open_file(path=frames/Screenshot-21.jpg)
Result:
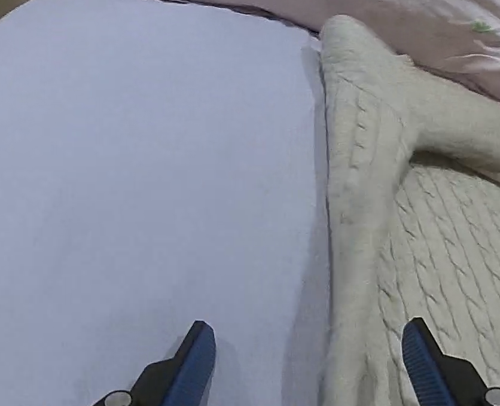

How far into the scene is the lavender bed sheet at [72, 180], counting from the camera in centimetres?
17.1 centimeters
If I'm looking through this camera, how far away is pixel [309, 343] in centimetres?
13.5 centimeters
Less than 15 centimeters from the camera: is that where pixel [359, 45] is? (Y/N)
N
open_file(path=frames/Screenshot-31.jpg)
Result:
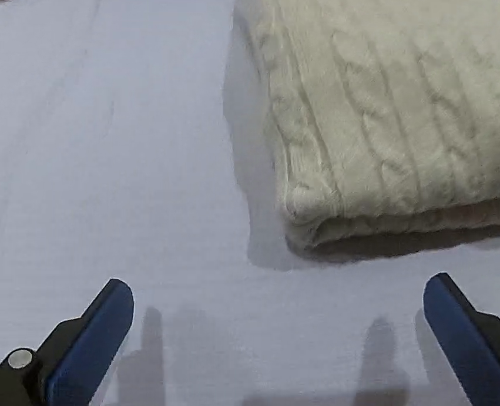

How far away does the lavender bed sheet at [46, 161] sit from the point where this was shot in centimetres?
17.1 centimeters
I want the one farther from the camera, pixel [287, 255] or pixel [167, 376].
pixel [287, 255]
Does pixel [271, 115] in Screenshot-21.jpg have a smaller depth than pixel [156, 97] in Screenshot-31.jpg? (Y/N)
N
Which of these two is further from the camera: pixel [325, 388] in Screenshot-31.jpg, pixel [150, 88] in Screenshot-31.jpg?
pixel [150, 88] in Screenshot-31.jpg
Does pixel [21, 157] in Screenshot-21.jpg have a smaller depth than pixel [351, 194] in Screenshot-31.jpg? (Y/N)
N
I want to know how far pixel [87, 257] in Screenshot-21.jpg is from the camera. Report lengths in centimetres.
14.5 centimeters
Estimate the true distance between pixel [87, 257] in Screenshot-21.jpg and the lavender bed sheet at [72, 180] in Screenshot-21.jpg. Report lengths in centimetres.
4.8 centimeters
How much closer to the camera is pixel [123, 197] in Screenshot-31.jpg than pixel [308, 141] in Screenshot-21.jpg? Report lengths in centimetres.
5.8 centimeters
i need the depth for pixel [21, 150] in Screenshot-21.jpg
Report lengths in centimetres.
17.9 centimeters
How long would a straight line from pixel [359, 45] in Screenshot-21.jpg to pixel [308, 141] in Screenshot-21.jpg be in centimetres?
10.6 centimeters
